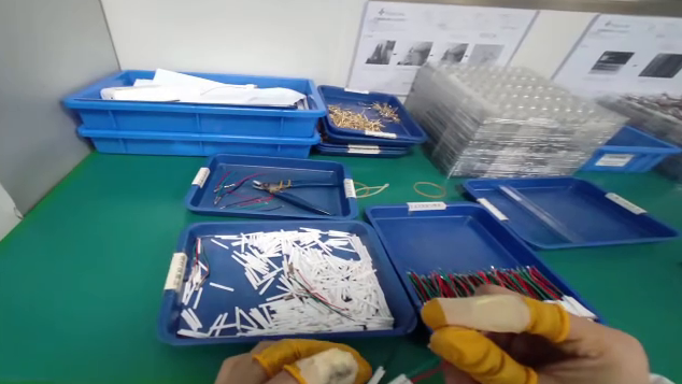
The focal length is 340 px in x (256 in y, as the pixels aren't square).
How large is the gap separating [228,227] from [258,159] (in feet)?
0.599

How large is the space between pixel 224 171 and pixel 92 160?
211mm

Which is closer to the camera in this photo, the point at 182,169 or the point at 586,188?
the point at 182,169

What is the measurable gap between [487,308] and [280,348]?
0.336 ft

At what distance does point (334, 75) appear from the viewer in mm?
676

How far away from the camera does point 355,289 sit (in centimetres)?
35.1

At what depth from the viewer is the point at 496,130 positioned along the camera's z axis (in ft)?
1.715

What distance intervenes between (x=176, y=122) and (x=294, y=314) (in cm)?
36.8

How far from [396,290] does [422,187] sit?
0.823 feet

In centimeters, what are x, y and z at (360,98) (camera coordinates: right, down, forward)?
(3.6, -24.9, 68.0)

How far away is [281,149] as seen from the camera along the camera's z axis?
1.755 feet

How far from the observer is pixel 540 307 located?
15.7 centimetres

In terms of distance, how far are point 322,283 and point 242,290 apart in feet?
0.258

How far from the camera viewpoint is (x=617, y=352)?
155 mm

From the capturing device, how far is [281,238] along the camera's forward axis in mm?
395

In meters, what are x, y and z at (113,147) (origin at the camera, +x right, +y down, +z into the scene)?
(-0.358, -0.092, 0.479)

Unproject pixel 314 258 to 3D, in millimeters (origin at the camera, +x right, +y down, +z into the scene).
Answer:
(-30, 94, 372)

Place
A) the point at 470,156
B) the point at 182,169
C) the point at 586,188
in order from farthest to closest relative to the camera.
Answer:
the point at 586,188, the point at 470,156, the point at 182,169

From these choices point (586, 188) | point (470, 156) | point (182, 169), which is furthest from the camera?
point (586, 188)

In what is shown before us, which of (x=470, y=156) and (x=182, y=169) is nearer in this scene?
(x=182, y=169)

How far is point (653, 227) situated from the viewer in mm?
515

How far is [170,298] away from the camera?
0.941 feet
